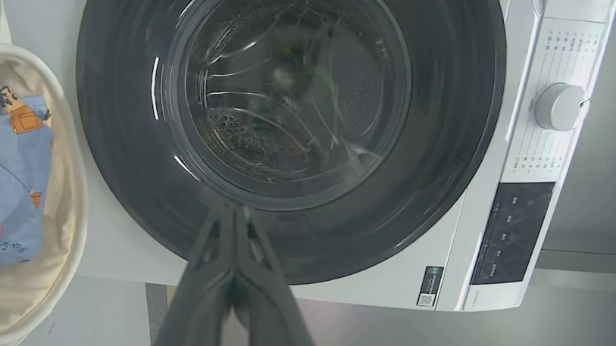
Q1. The perforated steel drum near (291, 92) or the point at (1, 91): which one is farther away from the camera? Return JSON.
A1. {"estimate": "perforated steel drum near (291, 92)"}

Q2. What's the spatial distance between the perforated steel drum near (291, 92) and the point at (1, 91) in centimetres? Return JSON.
A2. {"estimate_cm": 32.7}

Q3. What is the distance between the camera and the point at (148, 67) in centimetres? Return JSON.
A3. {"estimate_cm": 43.7}

